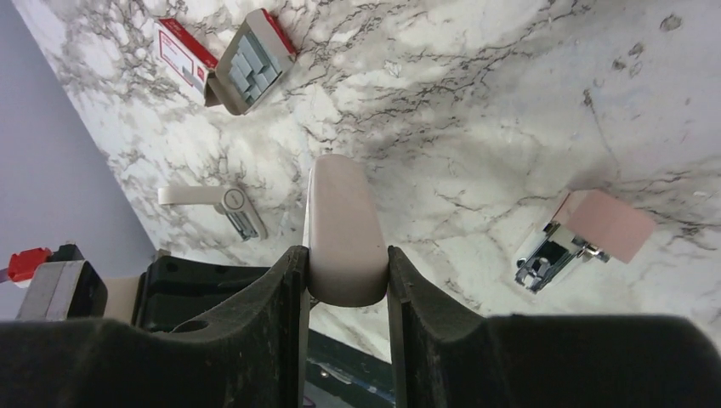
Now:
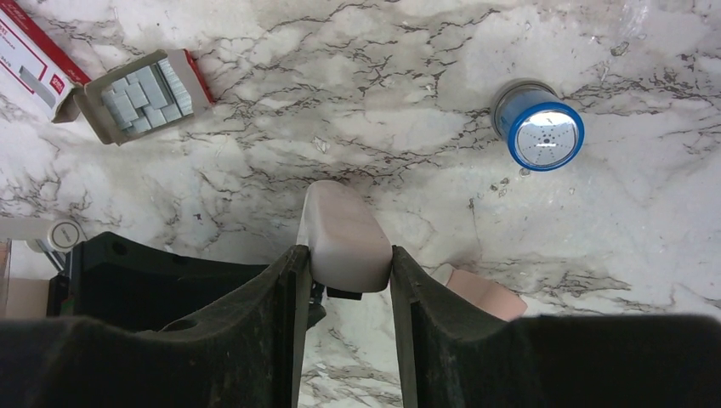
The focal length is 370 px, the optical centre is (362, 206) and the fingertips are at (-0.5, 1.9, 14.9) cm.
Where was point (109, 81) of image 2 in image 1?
[228, 60]
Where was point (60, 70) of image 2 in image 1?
[200, 61]
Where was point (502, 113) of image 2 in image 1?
out of view
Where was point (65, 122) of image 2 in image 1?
[215, 105]
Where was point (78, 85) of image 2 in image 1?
[211, 70]
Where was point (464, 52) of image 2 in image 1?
out of view
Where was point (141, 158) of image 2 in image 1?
[265, 124]
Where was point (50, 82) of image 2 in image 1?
[197, 74]
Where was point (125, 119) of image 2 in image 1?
[243, 90]
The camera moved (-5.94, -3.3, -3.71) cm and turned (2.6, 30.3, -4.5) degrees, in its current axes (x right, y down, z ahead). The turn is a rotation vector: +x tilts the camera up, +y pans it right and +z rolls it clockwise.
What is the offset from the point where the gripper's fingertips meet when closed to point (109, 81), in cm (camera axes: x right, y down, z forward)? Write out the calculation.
In image 1: (228, 60)
Lens distortion: small
Corrected for the turn = (228, 60) rotated by (-2.6, -30.3, 4.5) degrees = (-53, -4)
Parallax in x = -53 - 109 = -162 px
Pixels from centre = -53 - 362 = -415 px
Depth = (focal length * move right - pixels from centre * move ahead) / parallax = (370 * (-5.94) - (-415) * (-3.71)) / (-162) = (-2197.8 - 1539.65) / (-162) = -3737.45 / (-162) = 23.1 cm
Right of the camera ≈ -16.0 cm
Down from the camera ≈ -7.9 cm
Offset = (right, down, depth) - fingertips = (-16.0, -7.9, 23.1) - (-0.5, 1.9, 14.9) = (-15.5, -9.8, 8.2) cm
Between the fingers? no
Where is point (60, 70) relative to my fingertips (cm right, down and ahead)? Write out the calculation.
In image 1: (200, 61)
Lens distortion: small
Corrected for the turn = (200, 61) rotated by (-2.6, -30.3, 4.5) degrees = (-113, -19)
Parallax in x = -113 - 60 = -173 px
Pixels from centre = -113 - 362 = -475 px
Depth = (focal length * move right - pixels from centre * move ahead) / parallax = (370 * (-5.94) - (-475) * (-3.71)) / (-173) = (-2197.8 - 1762.25) / (-173) = -3960.05 / (-173) = 22.9 cm
Right of the camera ≈ -19.0 cm
Down from the camera ≈ -8.5 cm
Offset = (right, down, depth) - fingertips = (-19.0, -8.5, 22.9) - (-0.5, 1.9, 14.9) = (-18.5, -10.4, 8.0) cm
Between the fingers? no
